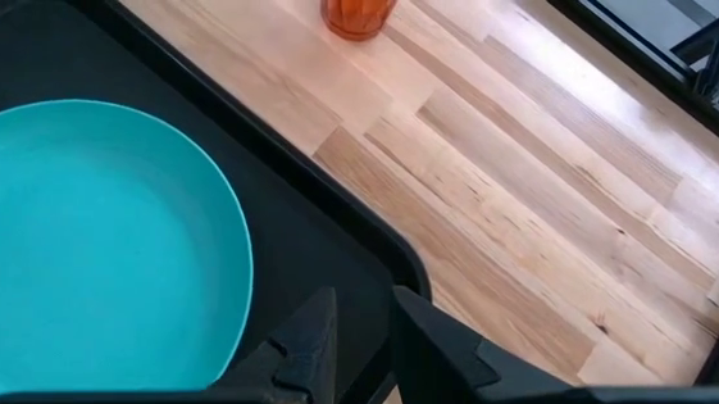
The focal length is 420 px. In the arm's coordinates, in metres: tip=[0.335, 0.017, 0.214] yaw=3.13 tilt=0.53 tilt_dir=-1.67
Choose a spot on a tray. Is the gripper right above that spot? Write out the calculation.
Tray: at (4, 53)
Going straight down, the gripper lands at: (324, 304)
Gap right in the picture ≈ -0.263 m
Gap up in the picture ≈ 0.198 m
Picture right, in the arm's axes = (cos(yaw), sin(yaw)) = (cos(3.13), sin(3.13)) = (-1.000, 0.012)
Picture up, in the arm's axes = (-sin(yaw), cos(yaw)) = (-0.012, -1.000)
Move = gap right × picture right + gap up × picture up = -0.263 × (-1.000, 0.012) + 0.198 × (-0.012, -1.000) = (0.261, -0.201) m
New position = tip + move = (0.335, 0.017) + (0.261, -0.201) = (0.596, -0.184) m
Distance to move = √(0.261² + (-0.201)²) = 0.329 m
Lined up (within 0.02 m)? 0.329 ≥ 0.02, so no
